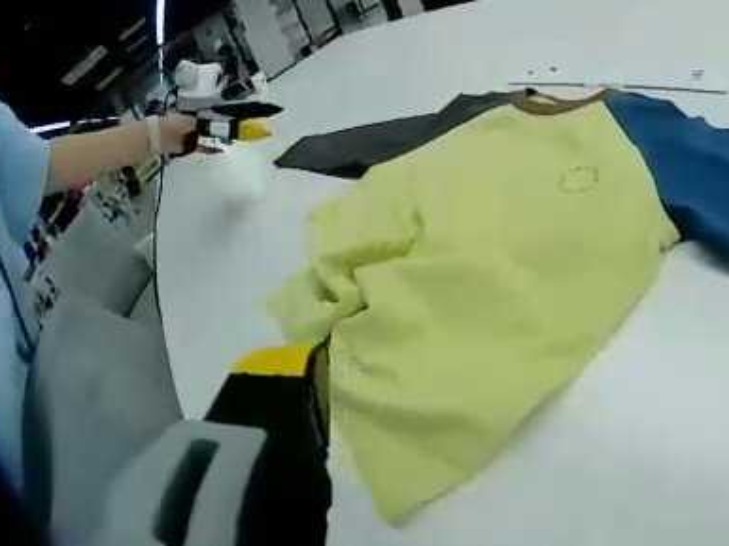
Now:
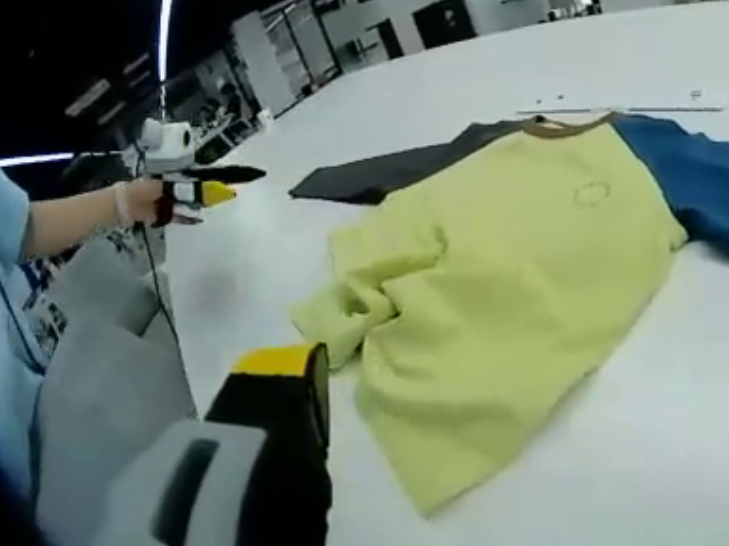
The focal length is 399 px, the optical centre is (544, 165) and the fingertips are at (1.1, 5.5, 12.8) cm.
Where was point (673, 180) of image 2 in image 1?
[667, 170]
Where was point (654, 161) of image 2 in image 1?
[648, 147]
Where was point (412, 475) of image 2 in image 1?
[379, 479]
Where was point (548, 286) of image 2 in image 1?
[527, 282]
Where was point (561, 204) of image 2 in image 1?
[547, 189]
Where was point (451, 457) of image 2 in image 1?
[417, 463]
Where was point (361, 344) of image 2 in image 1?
[329, 337]
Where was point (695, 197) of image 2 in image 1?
[690, 191]
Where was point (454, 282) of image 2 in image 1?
[427, 273]
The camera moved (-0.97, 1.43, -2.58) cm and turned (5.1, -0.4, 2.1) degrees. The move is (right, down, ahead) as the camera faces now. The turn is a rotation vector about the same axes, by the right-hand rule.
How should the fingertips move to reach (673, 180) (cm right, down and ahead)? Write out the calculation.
In image 1: (667, 170)
Lens distortion: small
With the camera's turn undone = (667, 170) rotated by (-5.1, 0.4, -2.1) degrees = (671, 201)
Parallax in y = 201 − 180 = 21 px
Pixels from centre = 201 − 165 = 36 px
Depth = (focal length × move down − pixels from centre × move ahead) ÷ parallax = (399 × 1.43 − 36 × (-2.58)) ÷ 21 = (570.57 − (-92.88)) ÷ 21 = 663.45 ÷ 21 = 31.6 cm
Right of the camera ≈ 10.6 cm
Down from the camera ≈ 1.2 cm
Offset = (right, down, depth) − fingertips = (10.6, 1.2, 31.6) − (1.1, 5.5, 12.8) = (9.5, -4.3, 18.8) cm
Between the fingers? no
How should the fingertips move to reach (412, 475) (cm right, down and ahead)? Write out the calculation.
In image 1: (379, 479)
Lens distortion: too large to triangulate
Estimated depth ≈ 16.7 cm
Right of the camera ≈ -7.5 cm
Down from the camera ≈ 17.7 cm
Offset = (right, down, depth) − fingertips = (-7.5, 17.7, 16.7) − (1.1, 5.5, 12.8) = (-8.6, 12.2, 3.9) cm
Between the fingers? no
